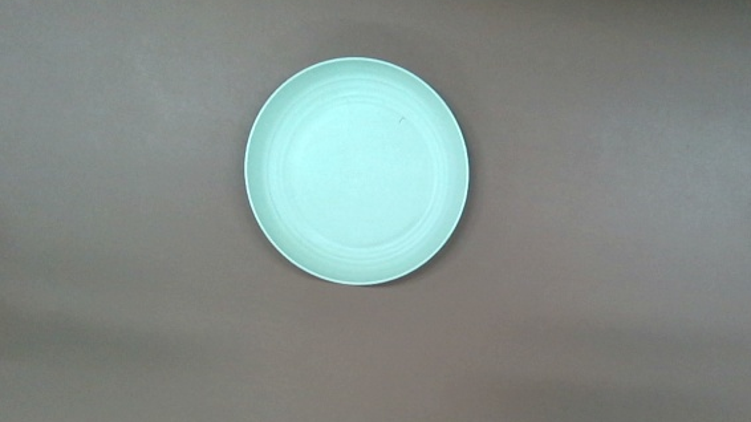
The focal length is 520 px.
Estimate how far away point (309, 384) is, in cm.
58.1
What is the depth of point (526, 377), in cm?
58.3
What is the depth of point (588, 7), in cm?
51.9
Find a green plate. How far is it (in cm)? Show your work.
Position in the image: (356, 171)
Edges: (255, 120), (458, 222)
Apparent span = √((458 − 255)² + (222 − 120)²) = 227 px
True span ≈ 22.9 cm
Distance = focal length × true span / apparent span = 520 × 22.9 / 227 = 52.5 cm
